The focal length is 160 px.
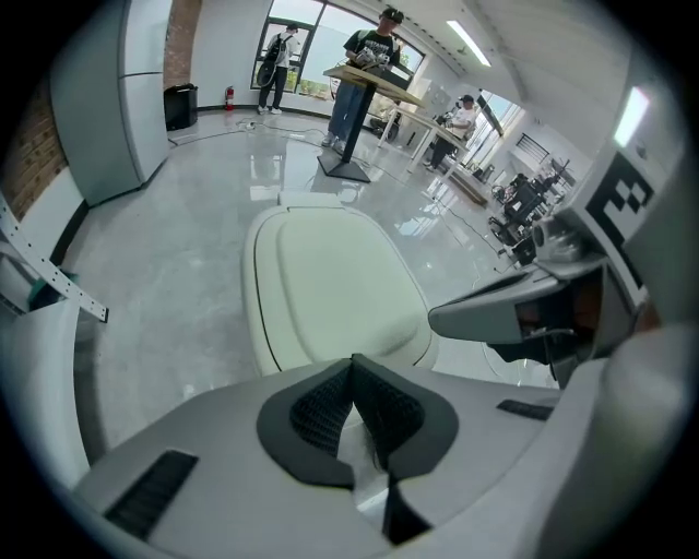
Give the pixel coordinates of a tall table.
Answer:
(366,82)

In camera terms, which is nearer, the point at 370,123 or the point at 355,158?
the point at 355,158

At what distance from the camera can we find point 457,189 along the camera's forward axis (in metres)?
2.781

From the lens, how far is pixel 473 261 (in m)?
1.219

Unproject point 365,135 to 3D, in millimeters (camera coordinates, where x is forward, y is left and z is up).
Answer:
(2620, -293, 2737)

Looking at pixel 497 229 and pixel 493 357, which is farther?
pixel 497 229

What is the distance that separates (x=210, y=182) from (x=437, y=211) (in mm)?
1870

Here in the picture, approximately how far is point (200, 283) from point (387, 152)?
9.735 feet

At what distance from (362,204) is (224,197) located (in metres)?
0.810

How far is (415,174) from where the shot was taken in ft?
6.749

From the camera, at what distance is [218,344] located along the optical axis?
0.394m

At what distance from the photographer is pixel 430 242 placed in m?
1.082

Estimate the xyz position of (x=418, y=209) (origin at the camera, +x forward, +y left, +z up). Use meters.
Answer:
(1.337, -0.605, 0.600)

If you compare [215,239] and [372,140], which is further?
[372,140]

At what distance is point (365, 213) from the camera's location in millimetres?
987

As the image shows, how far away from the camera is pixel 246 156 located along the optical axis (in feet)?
3.130

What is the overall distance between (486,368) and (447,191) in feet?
8.385

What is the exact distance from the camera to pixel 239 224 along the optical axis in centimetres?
63.4
